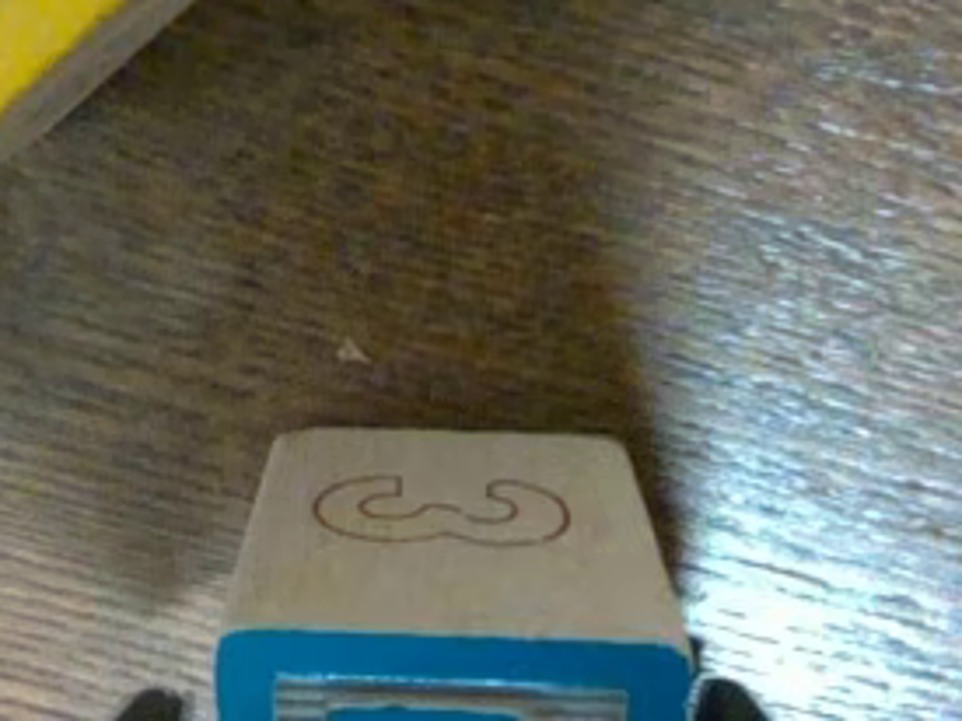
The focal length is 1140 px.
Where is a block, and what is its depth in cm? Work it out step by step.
Pixel: (456, 659)
Edges: (218, 701), (687, 701)
Size in the image = 687 - 218 = 469 px
Real size ≈ 3.0 cm
Depth = focal length × real size / size in the image = 1140 × 3.0 / 469 = 7.3 cm
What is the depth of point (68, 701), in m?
0.114
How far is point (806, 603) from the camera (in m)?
0.105
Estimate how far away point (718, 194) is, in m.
0.093
